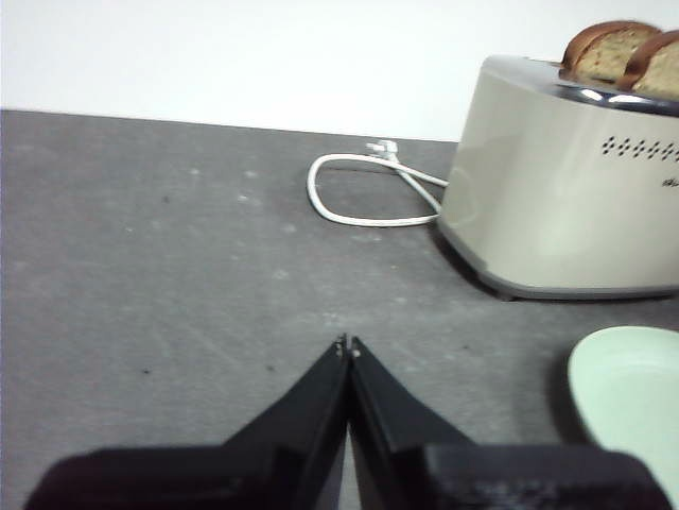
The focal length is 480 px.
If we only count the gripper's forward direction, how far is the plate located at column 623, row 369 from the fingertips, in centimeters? Still 18.2 centimeters.
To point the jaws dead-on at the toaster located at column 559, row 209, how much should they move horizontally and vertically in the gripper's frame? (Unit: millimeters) You'd move 161 millimeters to the right and 24 millimeters down.
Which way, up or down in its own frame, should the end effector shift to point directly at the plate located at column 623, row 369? For pointing at the plate located at column 623, row 369, the required vertical shift in the gripper's frame is down.
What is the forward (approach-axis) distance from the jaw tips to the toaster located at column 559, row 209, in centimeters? Approximately 24.2 centimeters.
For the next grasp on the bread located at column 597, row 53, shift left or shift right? My answer: right.
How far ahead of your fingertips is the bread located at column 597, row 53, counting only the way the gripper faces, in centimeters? Around 31.3 centimeters forward.
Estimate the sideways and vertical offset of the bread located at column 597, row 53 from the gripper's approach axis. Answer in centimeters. To center the bread located at column 597, row 53 on the tool axis, the gripper moves 20.4 centimeters to the right and 8.8 centimeters up.
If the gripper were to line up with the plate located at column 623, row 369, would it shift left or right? I'd say right.
